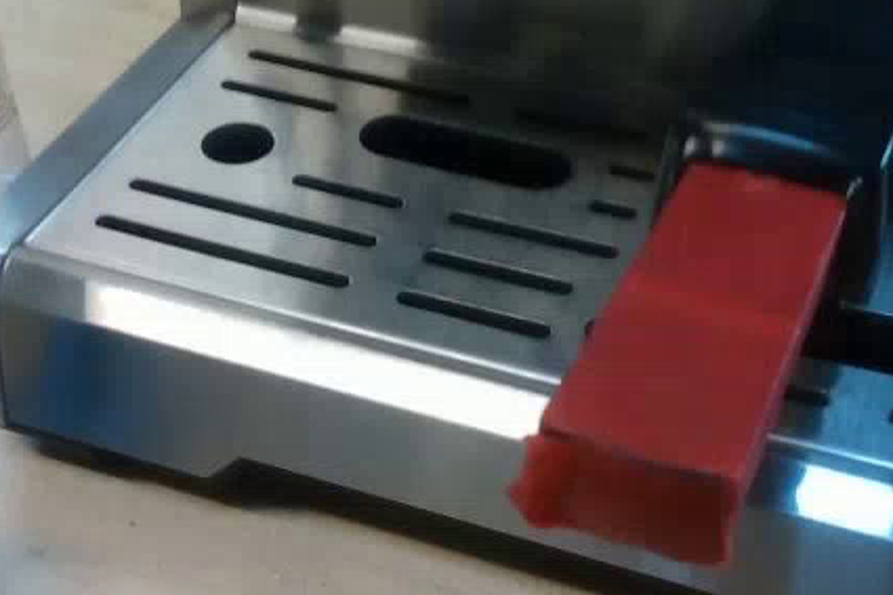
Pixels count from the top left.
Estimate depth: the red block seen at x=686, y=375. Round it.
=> 13 centimeters
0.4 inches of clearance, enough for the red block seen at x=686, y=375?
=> no
